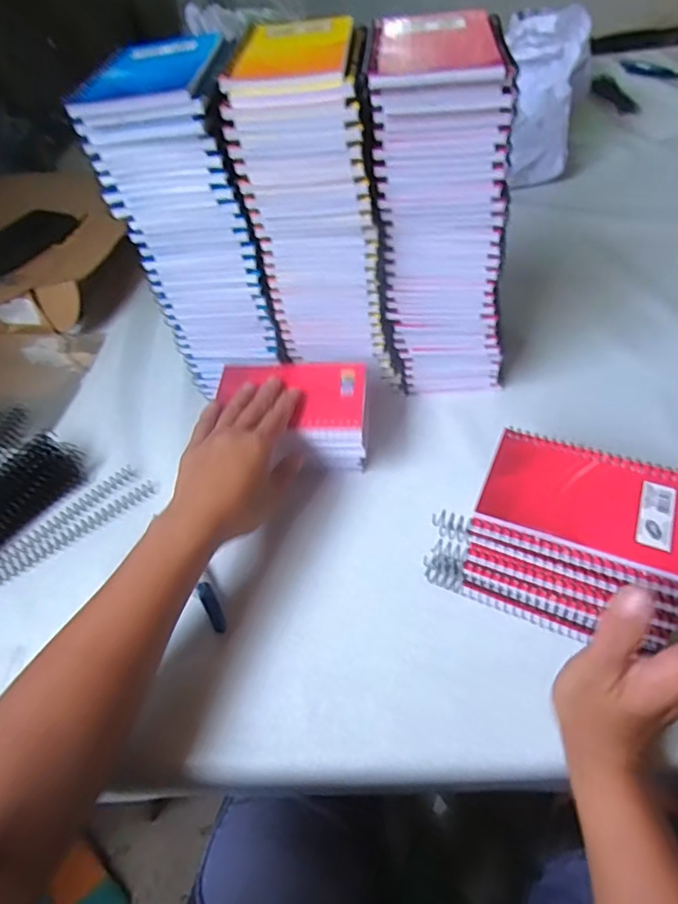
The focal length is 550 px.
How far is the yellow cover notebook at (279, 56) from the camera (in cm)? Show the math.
Endpoints: (220, 78), (347, 63)
Actual span ≈ 9.0 cm
Apparent span = √((347 - 220)² + (78 - 63)²) = 128 px
Depth = focal length × actual span / apparent span = 550 × 9.0 / 128 = 38.7 cm
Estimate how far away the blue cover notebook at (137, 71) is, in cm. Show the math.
Endpoints: (65, 101), (217, 72)
Actual span ≈ 10.7 cm
Apparent span = √((217 - 65)² + (101 - 72)²) = 155 px
Depth = focal length × actual span / apparent span = 550 × 10.7 / 155 = 38.0 cm
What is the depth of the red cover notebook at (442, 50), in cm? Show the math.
Endpoints: (367, 70), (513, 60)
Actual span ≈ 9.7 cm
Apparent span = √((513 - 367)² + (70 - 60)²) = 146 px
Depth = focal length × actual span / apparent span = 550 × 9.7 / 146 = 36.5 cm
